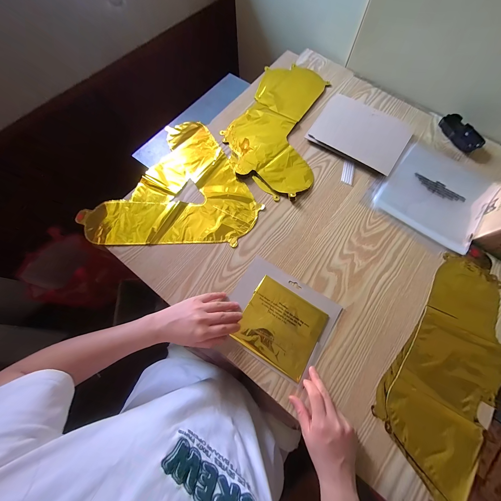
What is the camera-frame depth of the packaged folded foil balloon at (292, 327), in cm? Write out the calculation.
Edge pixels: (231, 292), (322, 349)
Physical span across the view ~ 20.3 cm
Span in pixels = sqrt((322 - 231)**2 + (349 - 292)**2) = 107 px
Focal length ~ 210 px
Depth = focal length * physical span / span in pixels = 210 * 20.3 / 107 = 39.8 cm
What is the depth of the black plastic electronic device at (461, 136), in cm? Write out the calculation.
Edge pixels: (443, 116), (476, 149)
Physical span across the view ~ 11.6 cm
Span in pixels = sqrt((476 - 443)**2 + (149 - 116)**2) = 47 px
Depth = focal length * physical span / span in pixels = 210 * 11.6 / 47 = 51.8 cm
